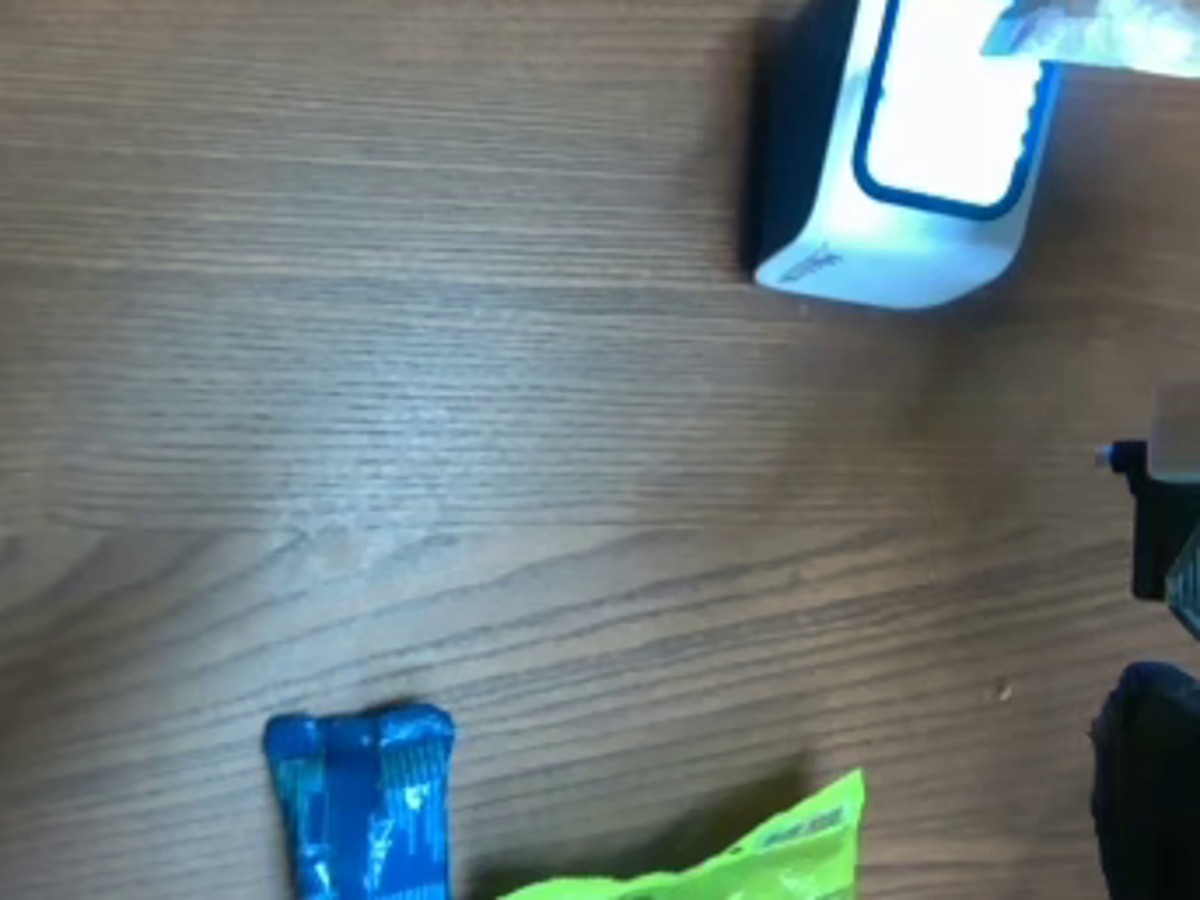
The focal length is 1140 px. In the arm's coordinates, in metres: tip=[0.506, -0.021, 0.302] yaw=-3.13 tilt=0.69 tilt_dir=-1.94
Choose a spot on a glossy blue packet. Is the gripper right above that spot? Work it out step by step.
Glossy blue packet: at (358, 768)
Going straight down, the gripper lands at: (213, 572)
Error right in the picture: about 0.047 m
Error up in the picture: about -0.062 m
Picture right, in the arm's axes = (cos(yaw), sin(yaw)) = (cos(-3.13), sin(-3.13)) = (-1.000, -0.012)
Picture up, in the arm's axes = (-sin(yaw), cos(yaw)) = (0.012, -1.000)
Move = error right * picture right + error up * picture up = 0.047 * (-1.000, -0.012) + (-0.062) * (0.012, -1.000) = (-0.048, 0.061) m
New position = tip + move = (0.506, -0.021) + (-0.048, 0.061) = (0.458, 0.040) m
Length of the move = sqrt((-0.048)^2 + 0.061^2) = 0.078 m
Lined up (within 0.02 m)? 0.078 >= 0.02, so no
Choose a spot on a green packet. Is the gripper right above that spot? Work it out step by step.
Green packet: at (764, 898)
Going straight down, the gripper lands at: (213, 572)
Error right in the picture: about 0.189 m
Error up in the picture: about -0.109 m
Picture right, in the arm's axes = (cos(yaw), sin(yaw)) = (cos(-3.13), sin(-3.13)) = (-1.000, -0.012)
Picture up, in the arm's axes = (-sin(yaw), cos(yaw)) = (0.012, -1.000)
Move = error right * picture right + error up * picture up = 0.189 * (-1.000, -0.012) + (-0.109) * (0.012, -1.000) = (-0.190, 0.107) m
New position = tip + move = (0.506, -0.021) + (-0.190, 0.107) = (0.316, 0.086) m
Length of the move = sqrt((-0.190)^2 + 0.107^2) = 0.218 m
Lined up (within 0.02 m)? 0.218 >= 0.02, so no
